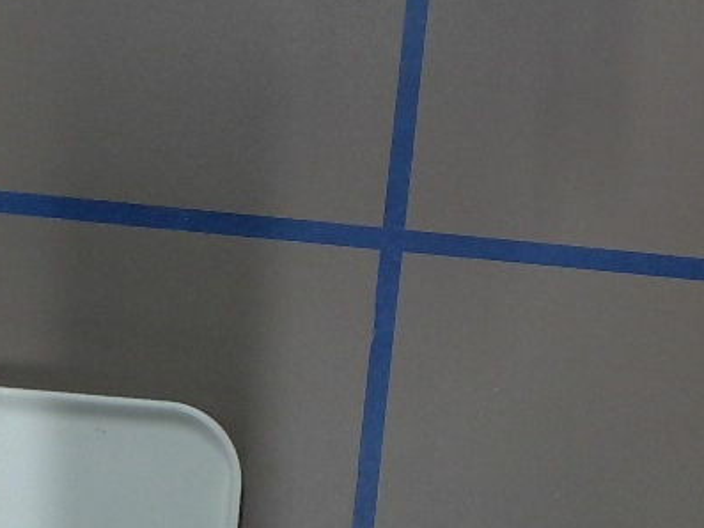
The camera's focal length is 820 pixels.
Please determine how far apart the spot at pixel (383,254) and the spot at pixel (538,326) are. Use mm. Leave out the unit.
77

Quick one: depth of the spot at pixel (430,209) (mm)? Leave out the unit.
368

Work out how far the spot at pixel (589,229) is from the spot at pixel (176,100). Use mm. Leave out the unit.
195

